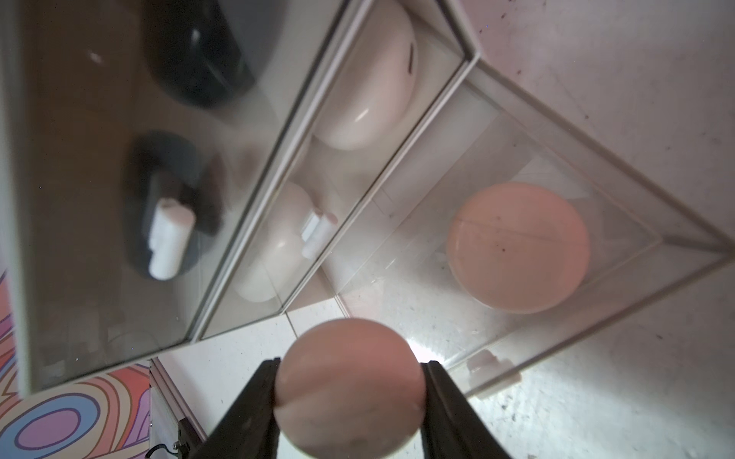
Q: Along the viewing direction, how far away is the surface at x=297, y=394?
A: roughly 75 mm
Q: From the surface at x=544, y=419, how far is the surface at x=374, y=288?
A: roughly 101 mm
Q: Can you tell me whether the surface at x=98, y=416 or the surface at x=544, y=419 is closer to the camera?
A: the surface at x=544, y=419
